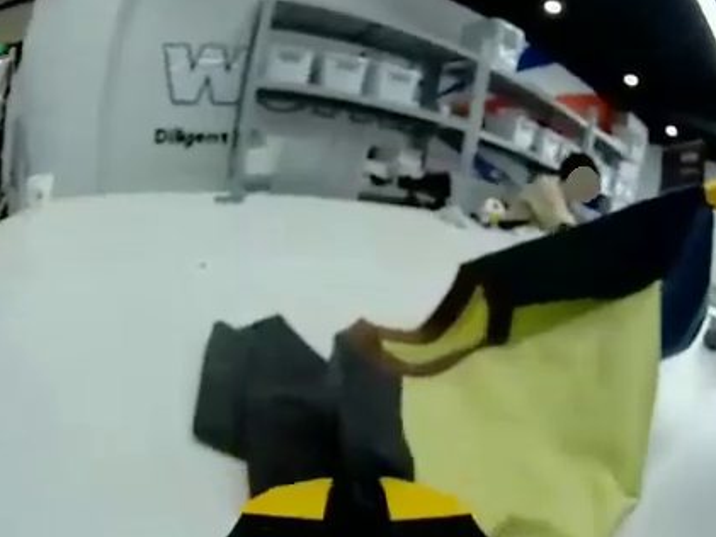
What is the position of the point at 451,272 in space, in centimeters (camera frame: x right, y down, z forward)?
(13.7, 0.4, 52.1)

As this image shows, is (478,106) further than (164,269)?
Yes

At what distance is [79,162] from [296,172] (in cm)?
146.4

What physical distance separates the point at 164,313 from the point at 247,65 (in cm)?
253.4

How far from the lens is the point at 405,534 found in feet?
0.222

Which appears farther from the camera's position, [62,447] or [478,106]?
[478,106]

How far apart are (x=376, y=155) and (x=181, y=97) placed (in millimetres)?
1576

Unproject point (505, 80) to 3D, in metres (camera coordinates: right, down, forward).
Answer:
(1.172, -1.559, 2.473)

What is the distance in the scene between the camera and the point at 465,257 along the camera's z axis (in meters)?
0.637

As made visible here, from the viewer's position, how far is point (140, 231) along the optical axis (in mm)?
486

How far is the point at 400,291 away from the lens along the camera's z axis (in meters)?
0.406

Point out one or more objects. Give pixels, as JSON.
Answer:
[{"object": "white table", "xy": [9, 408]}, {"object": "garment", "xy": [519, 408]}]

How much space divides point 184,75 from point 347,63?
1139 millimetres

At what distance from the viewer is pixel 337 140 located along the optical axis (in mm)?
2690

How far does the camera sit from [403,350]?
233mm

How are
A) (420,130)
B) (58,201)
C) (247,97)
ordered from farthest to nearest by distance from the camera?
(420,130)
(247,97)
(58,201)

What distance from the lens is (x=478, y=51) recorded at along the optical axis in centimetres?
241.4

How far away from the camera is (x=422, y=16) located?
2.579 m
